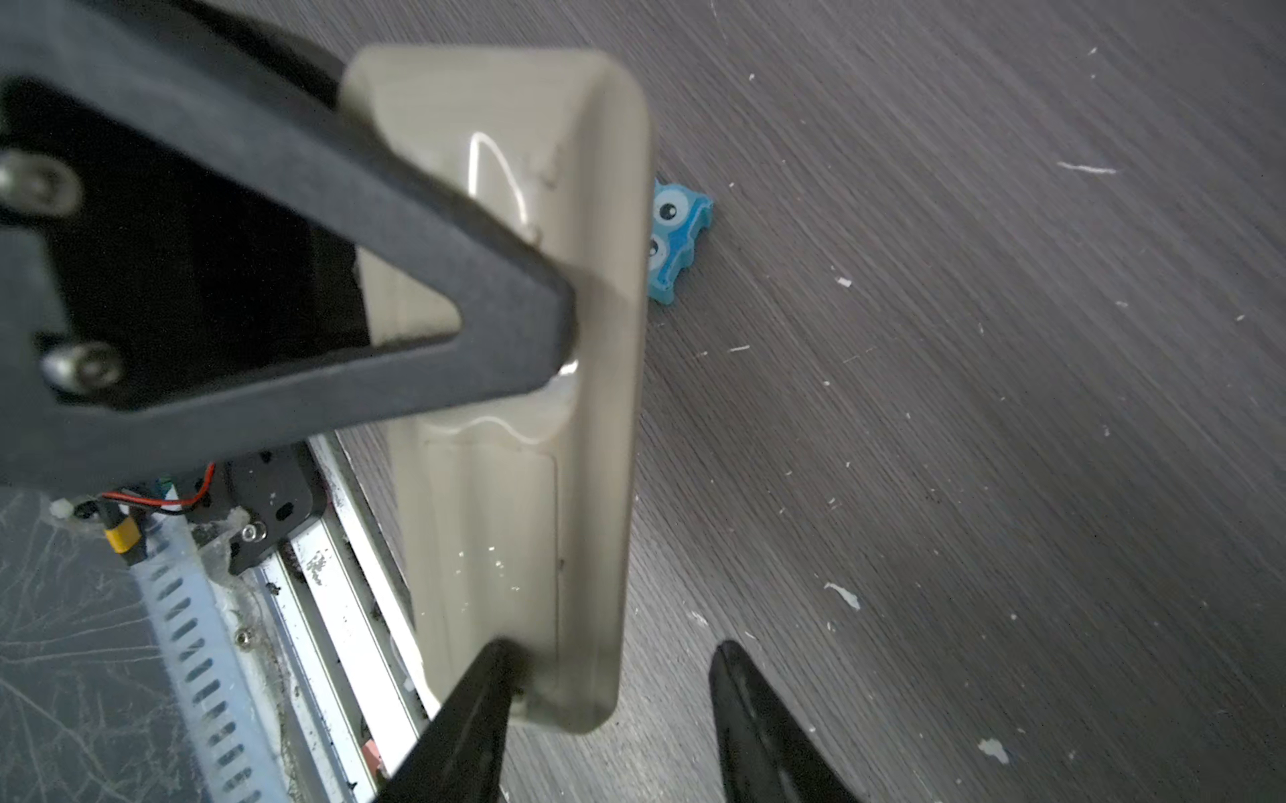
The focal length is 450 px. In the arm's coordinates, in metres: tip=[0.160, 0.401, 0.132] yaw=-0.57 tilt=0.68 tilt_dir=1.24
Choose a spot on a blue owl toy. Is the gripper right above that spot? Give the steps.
Blue owl toy: at (680, 207)
Going straight down, the gripper lands at: (609, 663)
Error right in the picture ≈ 0.016 m
Error up in the picture ≈ 0.159 m
Picture right, in the arm's axes = (cos(yaw), sin(yaw)) = (cos(-0.57), sin(-0.57)) = (0.842, -0.540)
Picture up, in the arm's axes = (-sin(yaw), cos(yaw)) = (0.540, 0.842)
Move = error right × picture right + error up × picture up = 0.016 × (0.842, -0.540) + 0.159 × (0.540, 0.842) = (0.099, 0.125) m
Target = tip + move = (0.160, 0.401) + (0.099, 0.125) = (0.259, 0.526) m
Length of the move = √(0.099² + 0.125²) = 0.159 m
Lined up (within 0.02 m)? 0.159 ≥ 0.02, so no
